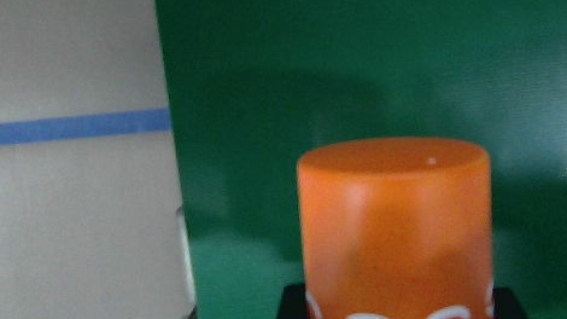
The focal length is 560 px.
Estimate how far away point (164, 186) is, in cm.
25.5
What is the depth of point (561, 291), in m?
0.18
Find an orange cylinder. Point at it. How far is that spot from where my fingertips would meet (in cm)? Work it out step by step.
Where the fingertips would meet: pixel (403, 312), depth ≈ 16.0 cm
Orange cylinder: pixel (396, 209), depth ≈ 12.6 cm
Ahead = object depth - fingertip depth = 12.6 - 16.0 = -3.4 cm
Right of the fingertips ≈ -0.4 cm
Down from the fingertips ≈ -3.6 cm
Straight-line distance = √(ahead² + right² + down²) = √((-3.4)² + (-0.4)² + (-3.6)²) = 5.0 cm
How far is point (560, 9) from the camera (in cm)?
17.1
